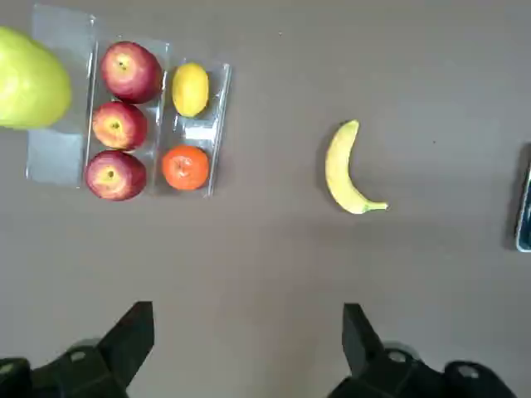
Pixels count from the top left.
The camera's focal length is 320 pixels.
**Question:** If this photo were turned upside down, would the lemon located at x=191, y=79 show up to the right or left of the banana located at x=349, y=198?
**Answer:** Right.

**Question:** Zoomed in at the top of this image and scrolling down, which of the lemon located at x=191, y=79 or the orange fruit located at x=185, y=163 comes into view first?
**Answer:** The lemon.

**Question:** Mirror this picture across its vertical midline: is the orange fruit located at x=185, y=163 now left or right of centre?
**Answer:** Right.

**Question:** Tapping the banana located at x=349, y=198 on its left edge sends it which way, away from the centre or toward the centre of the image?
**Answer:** Away from the centre.

